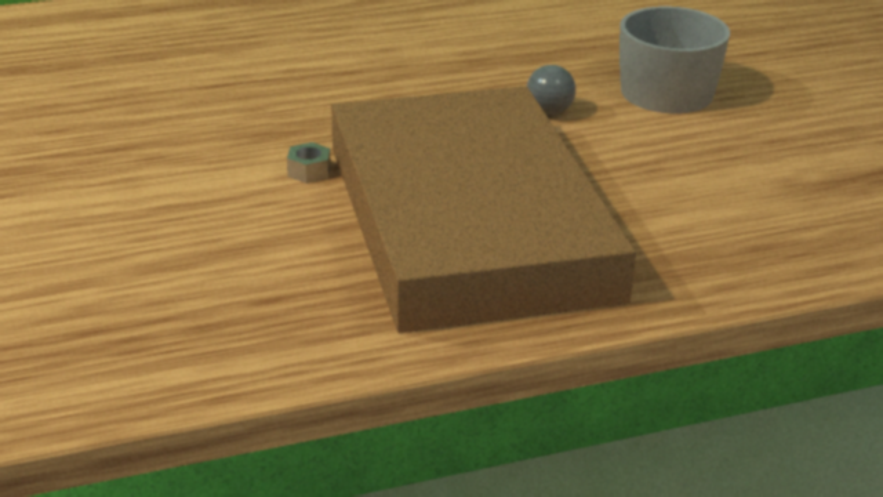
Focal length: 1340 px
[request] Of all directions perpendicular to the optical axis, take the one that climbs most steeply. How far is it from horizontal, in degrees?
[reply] 57 deg
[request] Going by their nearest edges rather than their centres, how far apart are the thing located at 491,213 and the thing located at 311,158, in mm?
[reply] 6 mm
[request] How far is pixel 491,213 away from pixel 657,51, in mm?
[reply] 279 mm
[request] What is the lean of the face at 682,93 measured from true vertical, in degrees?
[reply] 7 deg
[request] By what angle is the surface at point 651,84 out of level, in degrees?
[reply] 83 deg
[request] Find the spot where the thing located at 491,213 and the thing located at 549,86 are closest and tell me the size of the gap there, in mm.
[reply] 22 mm
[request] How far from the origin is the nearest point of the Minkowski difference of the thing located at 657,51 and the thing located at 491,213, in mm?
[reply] 106 mm
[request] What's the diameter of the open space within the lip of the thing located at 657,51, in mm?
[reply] 86 mm
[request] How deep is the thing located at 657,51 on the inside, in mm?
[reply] 60 mm
